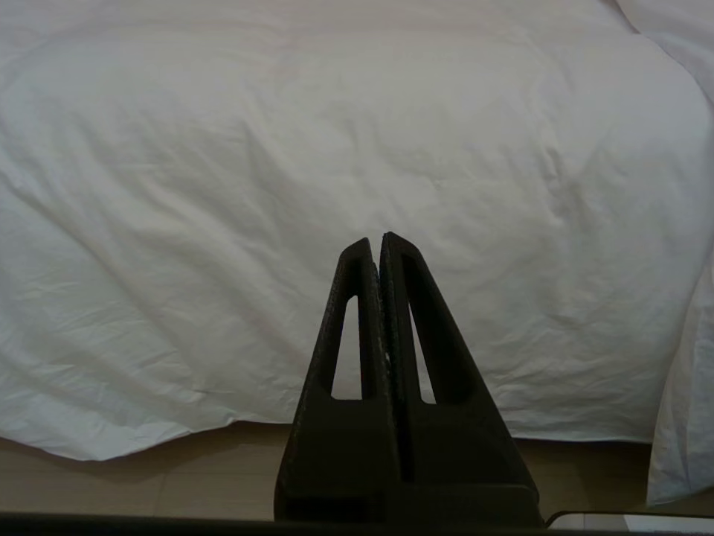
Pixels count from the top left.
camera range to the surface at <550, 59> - 559 millimetres
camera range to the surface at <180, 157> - 489 millimetres
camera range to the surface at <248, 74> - 520 millimetres
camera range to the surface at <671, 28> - 601 millimetres
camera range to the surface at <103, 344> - 540 millimetres
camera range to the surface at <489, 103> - 510 millimetres
